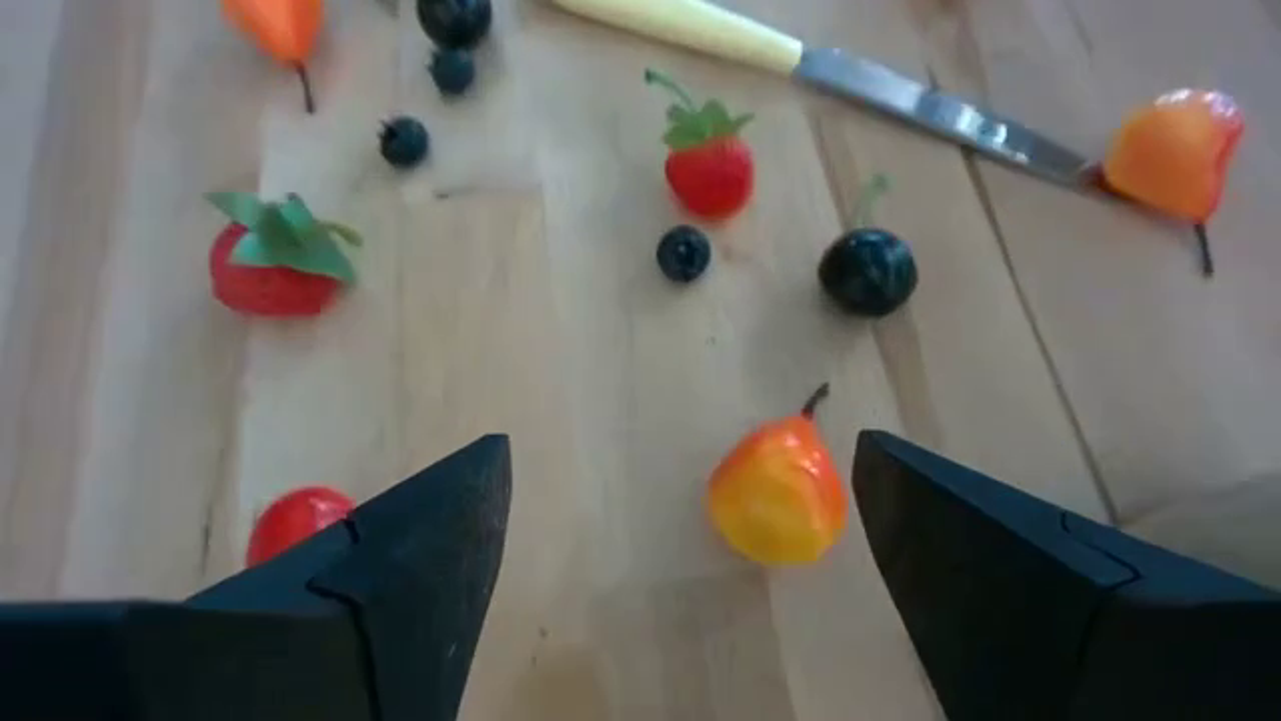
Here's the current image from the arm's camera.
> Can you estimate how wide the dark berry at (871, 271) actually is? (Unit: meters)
That'd be about 0.023 m.
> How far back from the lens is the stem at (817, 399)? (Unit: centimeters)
Estimated at 17.5 cm.
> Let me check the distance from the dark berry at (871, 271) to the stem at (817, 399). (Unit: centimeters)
Best guess: 3.6 cm.
